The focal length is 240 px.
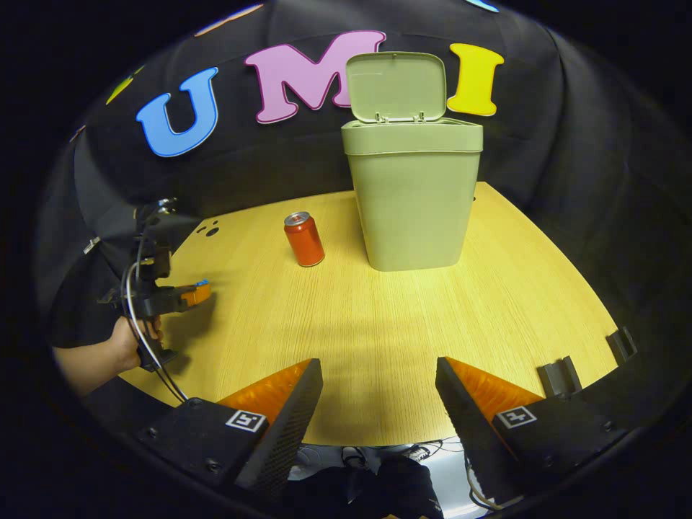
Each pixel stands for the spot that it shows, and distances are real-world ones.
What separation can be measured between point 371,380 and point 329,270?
261mm

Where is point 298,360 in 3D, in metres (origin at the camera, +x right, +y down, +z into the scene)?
(-0.078, 0.175, 0.323)

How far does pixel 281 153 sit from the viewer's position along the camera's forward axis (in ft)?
1.983

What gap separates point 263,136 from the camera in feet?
1.785

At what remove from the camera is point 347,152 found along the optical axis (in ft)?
0.973

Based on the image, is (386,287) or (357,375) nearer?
(357,375)

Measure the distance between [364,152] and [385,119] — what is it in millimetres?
196

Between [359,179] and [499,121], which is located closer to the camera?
[359,179]

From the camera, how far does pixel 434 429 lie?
7.87 inches

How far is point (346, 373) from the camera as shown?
29.3cm

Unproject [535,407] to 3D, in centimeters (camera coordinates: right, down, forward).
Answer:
(7.6, 7.1, 5.1)

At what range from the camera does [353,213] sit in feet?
2.070

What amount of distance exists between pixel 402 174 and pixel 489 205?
0.426 metres

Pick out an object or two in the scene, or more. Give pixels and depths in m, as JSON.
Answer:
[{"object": "pop can", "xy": [304, 239], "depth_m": 0.448}, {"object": "garbage bin", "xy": [412, 202], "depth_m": 0.328}]

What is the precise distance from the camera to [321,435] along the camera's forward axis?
0.724 feet

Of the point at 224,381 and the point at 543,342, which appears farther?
the point at 224,381

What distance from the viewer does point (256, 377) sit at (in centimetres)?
30.8

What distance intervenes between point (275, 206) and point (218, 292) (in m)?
0.418
